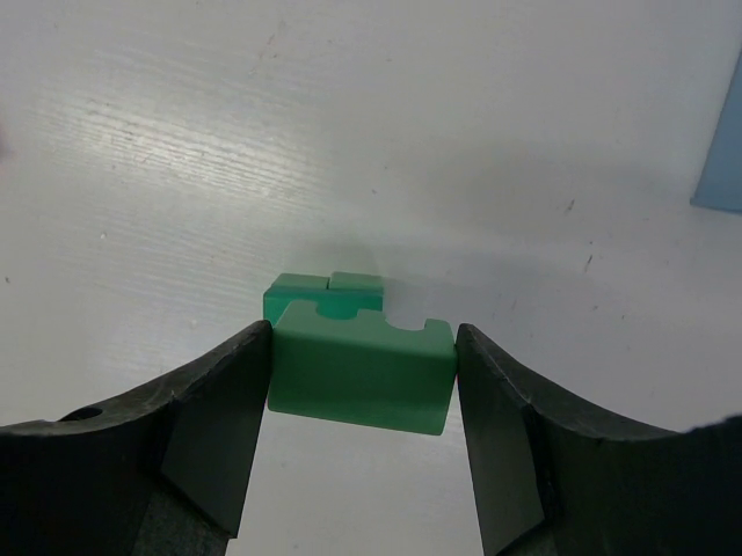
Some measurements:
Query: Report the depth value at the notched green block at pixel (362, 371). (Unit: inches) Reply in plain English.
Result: The notched green block at pixel (362, 371) appears at a camera distance of 5.6 inches.
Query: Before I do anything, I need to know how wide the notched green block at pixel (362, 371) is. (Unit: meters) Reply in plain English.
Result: A grasp on the notched green block at pixel (362, 371) requires a jaw opening of about 0.039 meters.
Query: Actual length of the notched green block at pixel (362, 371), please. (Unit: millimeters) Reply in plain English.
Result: The true length of the notched green block at pixel (362, 371), not its pixel size, is 57 millimeters.
